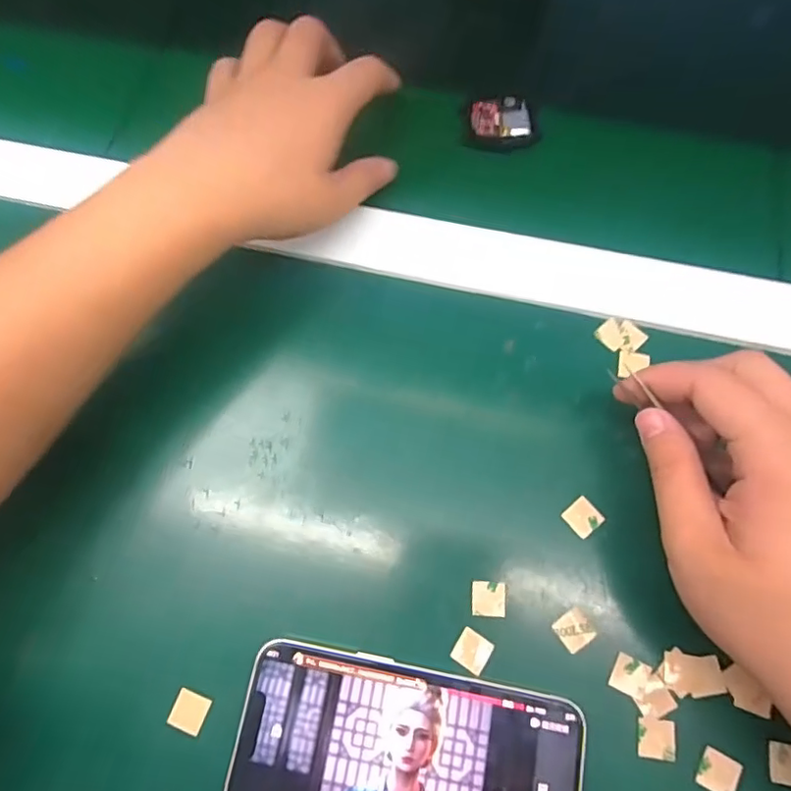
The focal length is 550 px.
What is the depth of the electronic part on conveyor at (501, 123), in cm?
34.6
